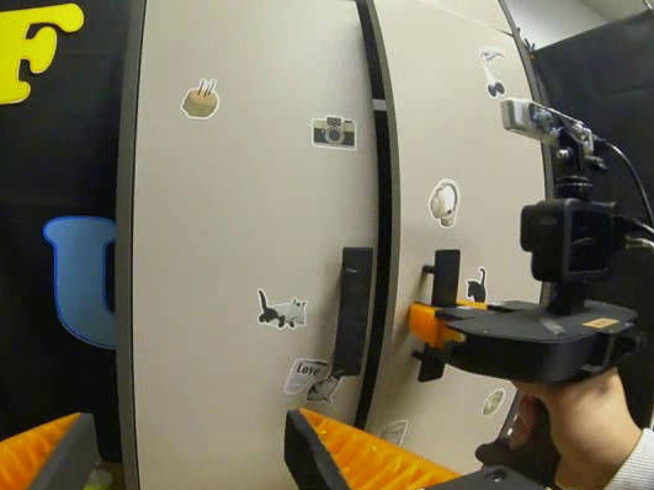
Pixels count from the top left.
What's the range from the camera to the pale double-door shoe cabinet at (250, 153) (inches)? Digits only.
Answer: 15.0
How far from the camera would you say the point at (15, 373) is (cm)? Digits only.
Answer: 61.9
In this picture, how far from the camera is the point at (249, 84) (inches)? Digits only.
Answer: 14.9
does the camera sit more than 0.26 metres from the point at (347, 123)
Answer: Yep.
